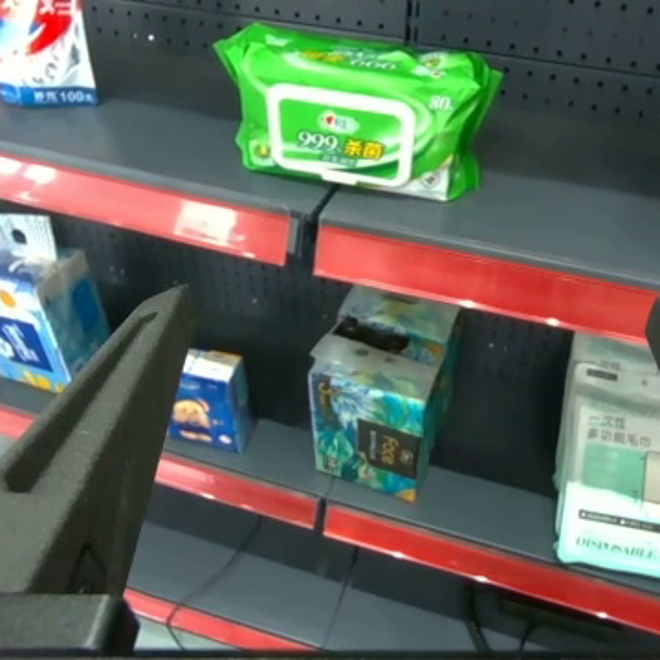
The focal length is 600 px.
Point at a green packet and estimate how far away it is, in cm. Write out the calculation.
Location: (362, 109)
Endpoints: (241, 97), (475, 129)
Size in pixels = √((475 - 241)² + (129 - 97)²) = 236 px
Actual size ≈ 18.0 cm
Distance = focal length × actual size / size in pixels = 600 × 18.0 / 236 = 45.8 cm
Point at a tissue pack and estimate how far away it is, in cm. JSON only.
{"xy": [209, 411], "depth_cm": 69.4}
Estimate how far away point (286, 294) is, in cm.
85.4
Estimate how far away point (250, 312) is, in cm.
89.4
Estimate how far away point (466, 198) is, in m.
0.496
